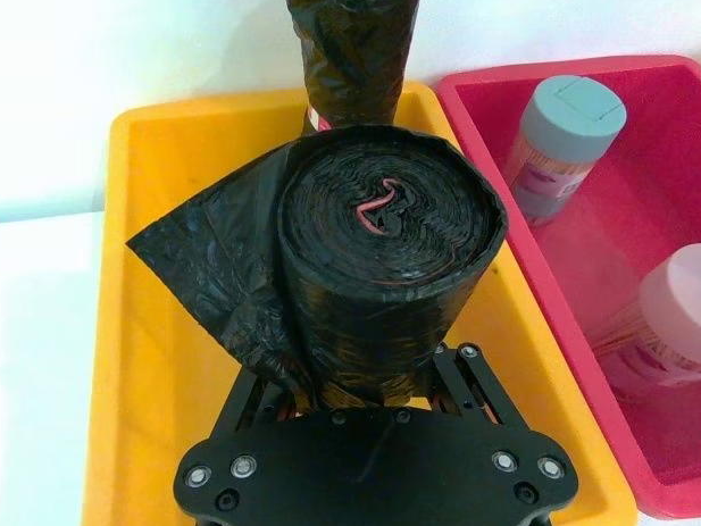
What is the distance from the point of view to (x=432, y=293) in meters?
0.081

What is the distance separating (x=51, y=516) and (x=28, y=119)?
8.26 inches

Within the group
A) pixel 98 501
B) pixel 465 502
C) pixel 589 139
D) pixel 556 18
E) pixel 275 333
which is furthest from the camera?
pixel 556 18

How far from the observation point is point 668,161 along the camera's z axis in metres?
0.326

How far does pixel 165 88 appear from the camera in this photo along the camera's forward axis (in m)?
0.254

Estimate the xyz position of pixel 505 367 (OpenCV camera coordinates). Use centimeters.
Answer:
(7.1, 4.8, 20.7)

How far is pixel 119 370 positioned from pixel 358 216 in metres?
0.130

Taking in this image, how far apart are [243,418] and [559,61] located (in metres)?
0.294

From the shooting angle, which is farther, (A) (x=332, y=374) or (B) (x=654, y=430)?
(B) (x=654, y=430)

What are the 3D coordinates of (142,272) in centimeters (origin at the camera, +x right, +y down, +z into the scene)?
(-10.1, 0.4, 21.5)

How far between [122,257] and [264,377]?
0.102 meters

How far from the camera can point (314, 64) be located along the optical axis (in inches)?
7.46

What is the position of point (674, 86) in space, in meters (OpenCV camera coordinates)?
(0.225, -0.122, 0.311)

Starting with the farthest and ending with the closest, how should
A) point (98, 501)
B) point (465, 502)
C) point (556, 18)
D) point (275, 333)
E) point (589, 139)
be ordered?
point (556, 18)
point (589, 139)
point (98, 501)
point (275, 333)
point (465, 502)

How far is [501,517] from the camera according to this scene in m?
0.089

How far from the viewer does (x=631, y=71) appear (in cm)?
29.8

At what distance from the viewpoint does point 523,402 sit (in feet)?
0.637

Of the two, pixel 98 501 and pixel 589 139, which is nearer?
pixel 98 501

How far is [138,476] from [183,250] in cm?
11.7

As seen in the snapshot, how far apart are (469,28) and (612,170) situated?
0.571ft

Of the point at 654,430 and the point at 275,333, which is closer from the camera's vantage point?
the point at 275,333

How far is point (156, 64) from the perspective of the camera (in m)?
0.241

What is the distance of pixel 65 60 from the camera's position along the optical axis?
0.748 ft
